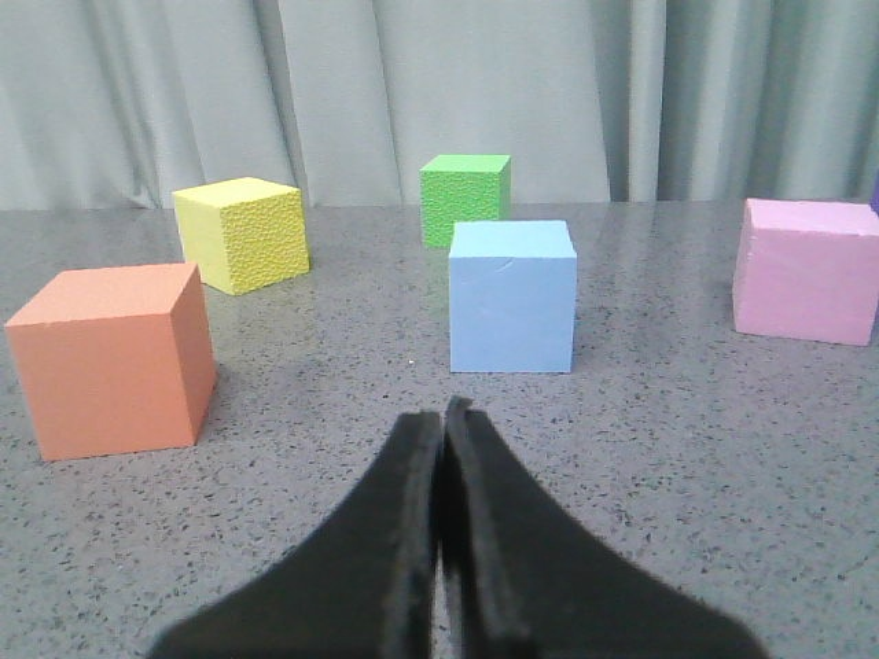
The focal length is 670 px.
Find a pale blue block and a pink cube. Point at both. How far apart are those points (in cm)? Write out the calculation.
Pale blue block: at (511, 268), depth ≈ 31.2 cm
Pink cube: at (806, 267), depth ≈ 34.2 cm
Gap in the image plane ≈ 15.1 cm
Depth gap = 34.2 - 31.2 = 3.0 cm
Straight-line distance = sqrt(gap in the image plane^2 + depth gap^2) = sqrt(15.1^2 + 3.0^2) = 15.4 cm
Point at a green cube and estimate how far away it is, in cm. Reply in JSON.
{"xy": [462, 186], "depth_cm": 49.5}
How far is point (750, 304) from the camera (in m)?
0.359
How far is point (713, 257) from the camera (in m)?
0.479
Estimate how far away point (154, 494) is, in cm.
25.8
